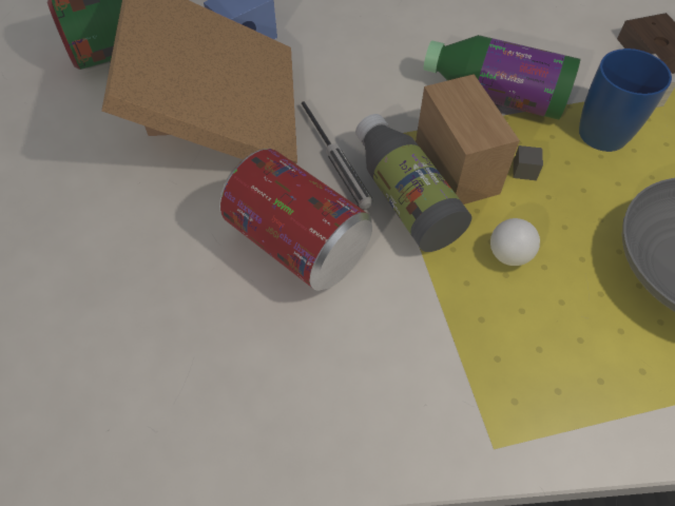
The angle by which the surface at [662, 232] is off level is 28°.
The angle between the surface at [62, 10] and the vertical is 70°.
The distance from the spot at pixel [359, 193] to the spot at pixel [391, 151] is 0.05 metres.
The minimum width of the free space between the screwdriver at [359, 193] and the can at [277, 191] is 0.03 metres.
